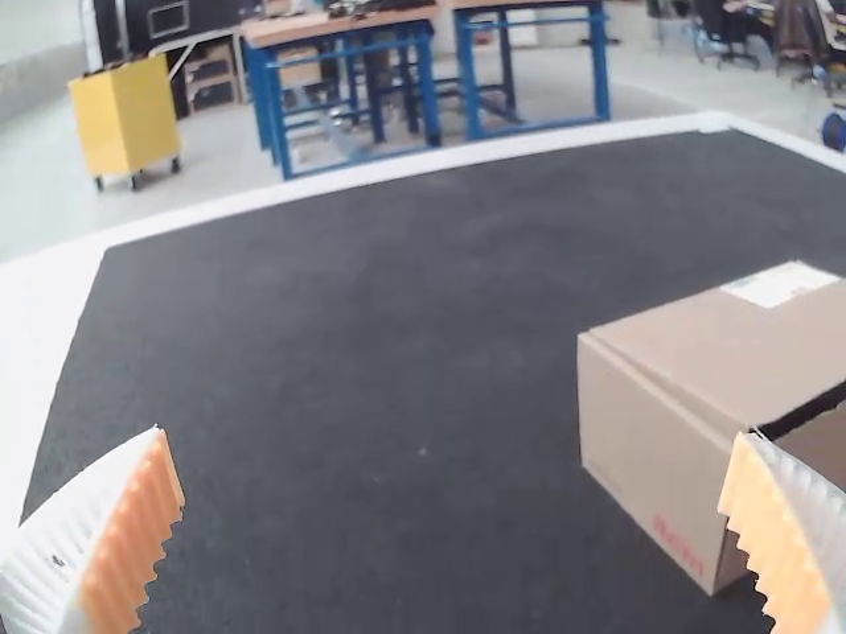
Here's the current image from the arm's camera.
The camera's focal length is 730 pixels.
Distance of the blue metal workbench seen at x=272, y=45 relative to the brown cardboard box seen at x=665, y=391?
approximately 283.4 cm
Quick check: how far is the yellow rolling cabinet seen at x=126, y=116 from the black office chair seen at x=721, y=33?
approximately 484.7 cm
